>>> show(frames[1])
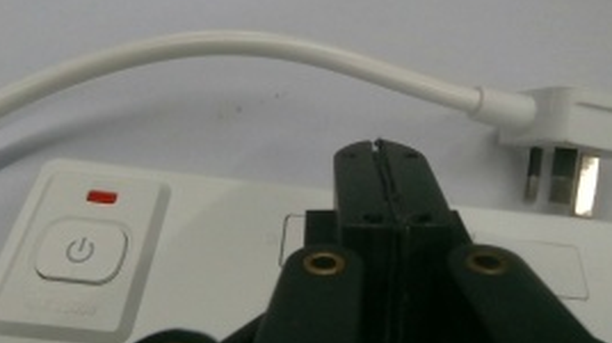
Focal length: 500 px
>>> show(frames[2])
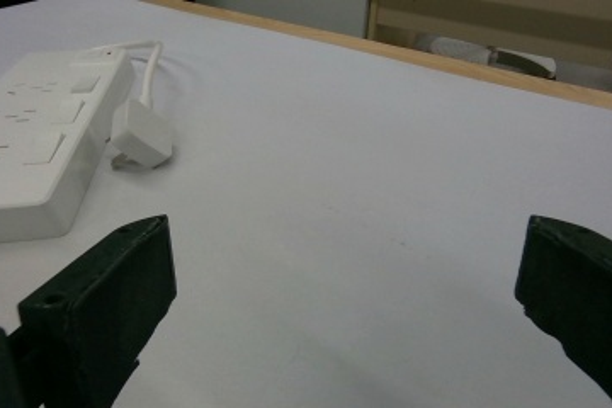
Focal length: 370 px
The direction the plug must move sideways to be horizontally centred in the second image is right.
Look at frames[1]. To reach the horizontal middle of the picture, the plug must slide left.
